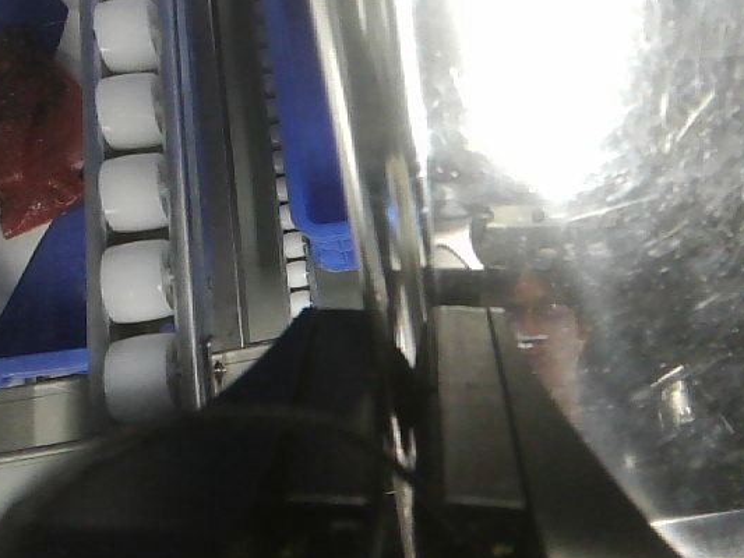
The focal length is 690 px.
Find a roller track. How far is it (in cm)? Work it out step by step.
Position in the image: (131, 184)
Edge pixels: (86, 164), (167, 161)
Size in the image = √((167 − 86)² + (164 − 161)²) = 81 px
Physical size ≈ 3.1 cm
Depth = focal length × physical size ÷ size in the image = 690 × 3.1 ÷ 81 = 26.4 cm
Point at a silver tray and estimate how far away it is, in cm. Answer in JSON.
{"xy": [713, 184], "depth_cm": 13.3}
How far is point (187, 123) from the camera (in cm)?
27.4
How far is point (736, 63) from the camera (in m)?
0.13
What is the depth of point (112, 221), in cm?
25.6
